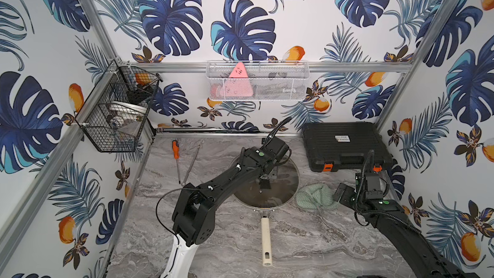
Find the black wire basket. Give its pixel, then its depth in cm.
(120, 105), 79.5 cm
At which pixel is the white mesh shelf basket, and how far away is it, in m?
(290, 80), 0.865 m
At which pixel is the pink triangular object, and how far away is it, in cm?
(238, 80), 94.2 cm
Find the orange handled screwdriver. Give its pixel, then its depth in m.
(175, 146), 1.168 m
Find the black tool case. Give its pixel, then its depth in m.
(366, 140), 1.126 m
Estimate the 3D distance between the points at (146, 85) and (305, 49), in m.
0.649
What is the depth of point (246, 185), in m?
0.634
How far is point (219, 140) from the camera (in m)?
1.223
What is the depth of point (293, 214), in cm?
95.7
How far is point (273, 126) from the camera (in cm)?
125.7
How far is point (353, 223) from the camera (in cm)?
93.5
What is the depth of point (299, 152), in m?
1.176
